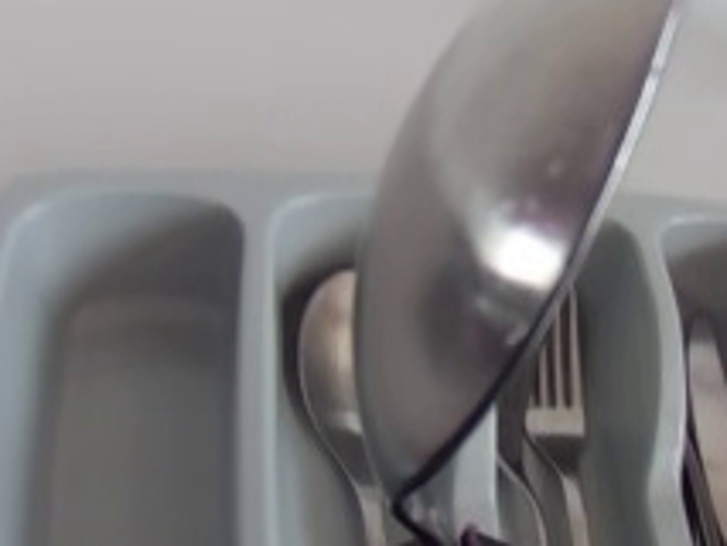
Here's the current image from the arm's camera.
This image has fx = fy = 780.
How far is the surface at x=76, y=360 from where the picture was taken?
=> 26.4 centimetres.
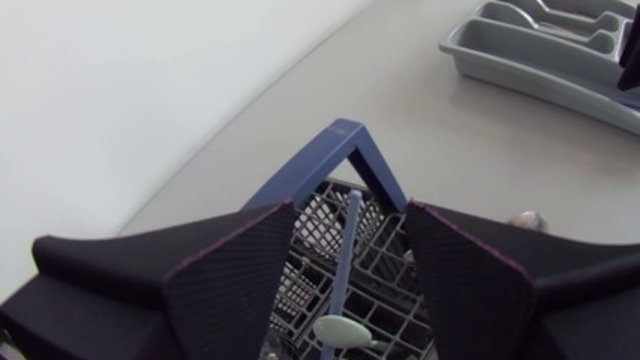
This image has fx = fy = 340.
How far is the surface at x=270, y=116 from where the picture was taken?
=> 56.1 centimetres.
